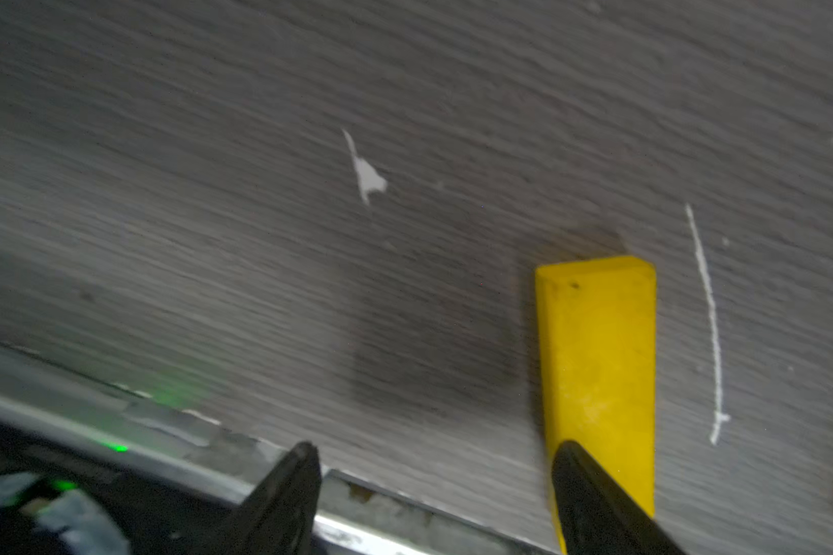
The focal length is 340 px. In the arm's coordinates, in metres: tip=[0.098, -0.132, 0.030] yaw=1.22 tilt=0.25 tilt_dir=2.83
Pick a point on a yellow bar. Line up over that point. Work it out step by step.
Yellow bar: at (595, 298)
Where the gripper would land: (429, 408)
Error right in the image ≈ 0.044 m
Error up in the image ≈ 0.044 m
Image right, in the arm's axes = (cos(yaw), sin(yaw)) = (cos(1.22), sin(1.22)) = (0.344, 0.939)
Image up, in the arm's axes = (-sin(yaw), cos(yaw)) = (-0.939, 0.344)
Move = error right × image right + error up × image up = 0.044 × (0.344, 0.939) + 0.044 × (-0.939, 0.344) = (-0.026, 0.056) m
New position = tip + move = (0.098, -0.132) + (-0.026, 0.056) = (0.072, -0.076) m
Length of the move = √((-0.026)² + 0.056²) = 0.062 m
Lined up already (within 0.02 m)? 0.062 ≥ 0.02, so no
